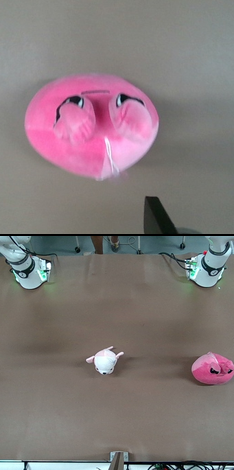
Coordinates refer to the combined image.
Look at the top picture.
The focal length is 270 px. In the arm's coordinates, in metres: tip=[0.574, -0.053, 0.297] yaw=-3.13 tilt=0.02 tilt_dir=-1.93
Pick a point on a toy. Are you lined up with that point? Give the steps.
Toy: pixel (93, 124)
Where the gripper would land: (73, 152)
Error right in the image ≈ 0.022 m
Error up in the image ≈ 0.039 m
Image right, in the arm's axes = (cos(yaw), sin(yaw)) = (cos(-3.13), sin(-3.13)) = (-1.000, -0.012)
Image up, in the arm's axes = (-sin(yaw), cos(yaw)) = (0.012, -1.000)
Move = error right · image right + error up · image up = 0.022 · (-1.000, -0.012) + 0.039 · (0.012, -1.000) = (-0.022, -0.039) m
New position = tip + move = (0.574, -0.053) + (-0.022, -0.039) = (0.552, -0.092) m
Length of the move = √((-0.022)² + (-0.039)²) = 0.045 m
Lined up (within 0.02 m)? 0.045 ≥ 0.02, so no
